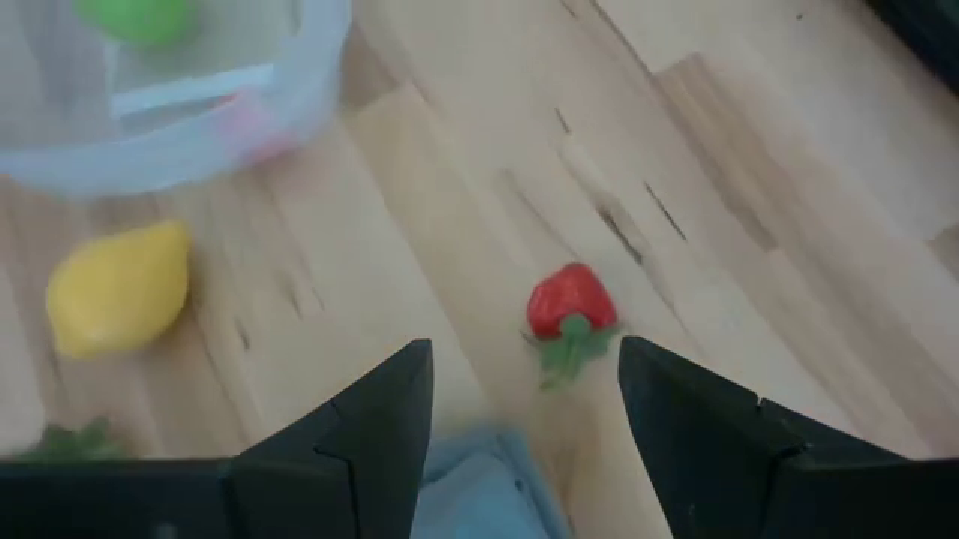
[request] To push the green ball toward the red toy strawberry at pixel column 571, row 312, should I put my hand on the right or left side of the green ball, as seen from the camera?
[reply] left
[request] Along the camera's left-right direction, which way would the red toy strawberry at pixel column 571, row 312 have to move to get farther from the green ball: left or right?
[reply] right
